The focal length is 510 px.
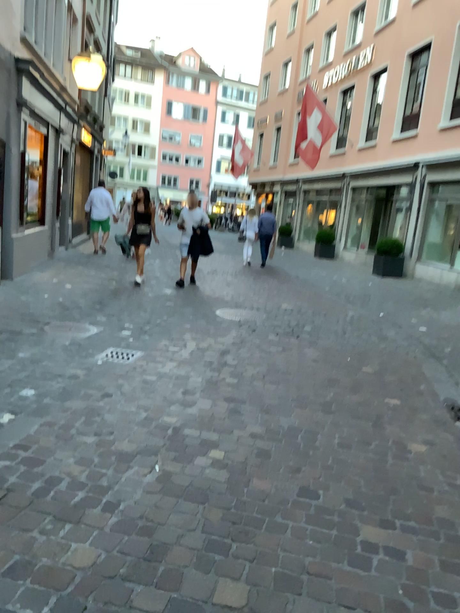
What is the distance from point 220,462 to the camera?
2586 mm

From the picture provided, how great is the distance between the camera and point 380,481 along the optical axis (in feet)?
8.43

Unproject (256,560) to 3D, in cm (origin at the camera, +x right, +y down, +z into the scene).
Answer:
(10, 96, 188)

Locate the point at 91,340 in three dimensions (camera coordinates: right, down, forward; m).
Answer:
(-1.24, 0.36, 4.57)

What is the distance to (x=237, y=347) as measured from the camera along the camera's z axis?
4785mm

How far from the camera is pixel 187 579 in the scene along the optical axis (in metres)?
1.75

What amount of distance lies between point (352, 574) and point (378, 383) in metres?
2.42

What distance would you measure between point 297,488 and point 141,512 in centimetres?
75

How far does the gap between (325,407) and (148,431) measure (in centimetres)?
129

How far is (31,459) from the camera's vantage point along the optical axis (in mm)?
2424

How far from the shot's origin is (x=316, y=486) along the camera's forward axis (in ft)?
8.02

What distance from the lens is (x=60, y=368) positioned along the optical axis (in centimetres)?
373

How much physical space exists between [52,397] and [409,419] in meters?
2.35

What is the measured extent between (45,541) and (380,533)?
1.33 metres

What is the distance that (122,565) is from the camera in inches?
70.2

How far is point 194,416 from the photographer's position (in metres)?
3.12

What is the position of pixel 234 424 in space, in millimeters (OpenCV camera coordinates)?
(34, 747, 3072)
